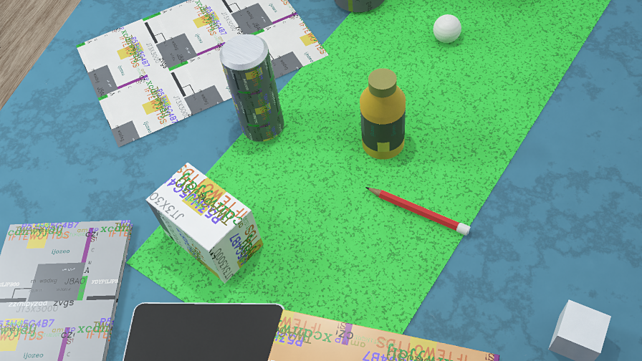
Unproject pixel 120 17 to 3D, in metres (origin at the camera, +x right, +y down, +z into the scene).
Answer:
(-0.294, -0.239, 0.932)

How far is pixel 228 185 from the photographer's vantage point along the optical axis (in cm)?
74.6

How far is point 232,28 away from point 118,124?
213 mm

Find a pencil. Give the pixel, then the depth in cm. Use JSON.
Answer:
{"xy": [421, 210], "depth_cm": 69.3}

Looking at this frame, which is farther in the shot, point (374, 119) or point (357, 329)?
point (374, 119)

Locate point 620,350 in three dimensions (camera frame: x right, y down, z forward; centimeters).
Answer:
(28.5, 16.1, 60.3)

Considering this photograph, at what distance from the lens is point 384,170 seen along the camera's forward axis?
0.739 meters

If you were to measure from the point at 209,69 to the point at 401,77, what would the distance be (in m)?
0.257

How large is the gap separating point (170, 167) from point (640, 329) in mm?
539

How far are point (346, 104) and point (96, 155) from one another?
0.318 m

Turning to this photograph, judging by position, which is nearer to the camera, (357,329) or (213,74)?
(357,329)

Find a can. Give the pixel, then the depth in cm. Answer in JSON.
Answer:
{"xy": [252, 87], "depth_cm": 69.2}

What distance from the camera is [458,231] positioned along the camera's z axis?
68.0cm

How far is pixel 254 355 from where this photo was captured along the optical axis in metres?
0.622

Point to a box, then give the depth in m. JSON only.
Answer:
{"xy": [206, 221], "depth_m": 0.633}

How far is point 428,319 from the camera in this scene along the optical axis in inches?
25.07

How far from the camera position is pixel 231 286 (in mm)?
675

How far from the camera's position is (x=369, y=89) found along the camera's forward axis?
67.6 cm

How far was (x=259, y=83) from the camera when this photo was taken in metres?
0.692

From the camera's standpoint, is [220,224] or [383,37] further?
[383,37]
